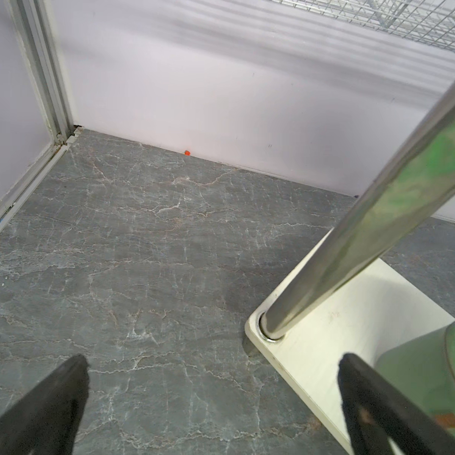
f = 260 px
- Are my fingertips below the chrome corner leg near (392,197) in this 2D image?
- Yes
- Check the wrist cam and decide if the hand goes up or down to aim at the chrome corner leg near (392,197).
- Up
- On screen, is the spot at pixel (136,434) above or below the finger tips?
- Below
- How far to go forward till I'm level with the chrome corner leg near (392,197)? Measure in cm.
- ~4.8 cm
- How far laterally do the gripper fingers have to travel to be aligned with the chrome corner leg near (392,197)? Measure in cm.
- Right by 8.5 cm
